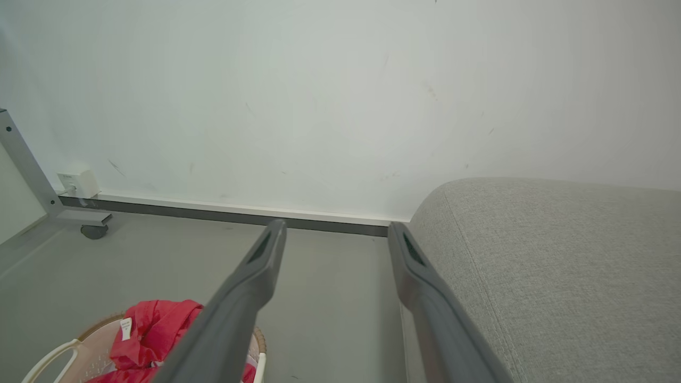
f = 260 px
### Where along the depth axis is the point at (232,53), counting from the camera?
A. 566 mm B. 358 mm C. 227 mm
A.

### Which object has the greater depth, the point at (123,122) or the point at (126,367)?
A. the point at (126,367) B. the point at (123,122)
B.

### Which is farther out, the point at (456,98) or the point at (160,254)?
A. the point at (160,254) B. the point at (456,98)
A.

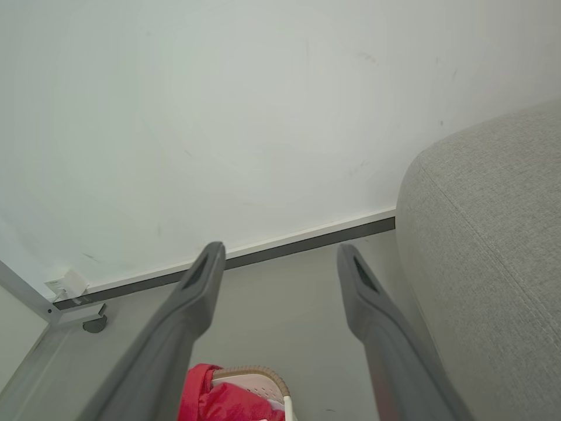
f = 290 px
### Where along the depth axis is the point at (502,110), counting from the camera?
A. 587 mm B. 296 mm
A.

### Which object has the greater depth, the point at (346,237) or the point at (480,155)?
A. the point at (480,155) B. the point at (346,237)
B.

### Which is farther out, the point at (200,196) or the point at (411,247)?
A. the point at (411,247) B. the point at (200,196)
B.

